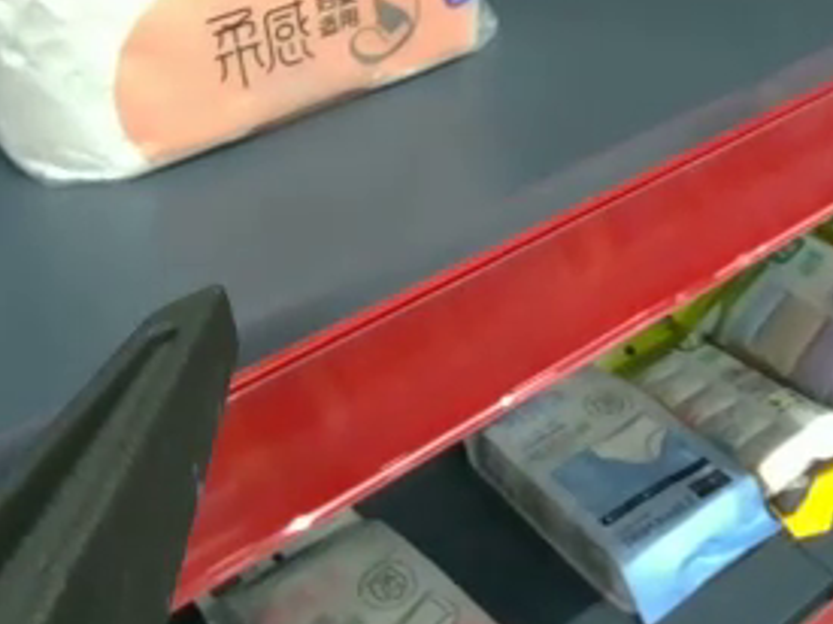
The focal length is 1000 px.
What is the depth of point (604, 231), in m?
0.27
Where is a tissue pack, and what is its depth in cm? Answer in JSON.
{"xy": [622, 486], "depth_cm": 68.3}
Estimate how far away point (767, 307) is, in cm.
80.8
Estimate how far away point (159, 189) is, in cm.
27.1
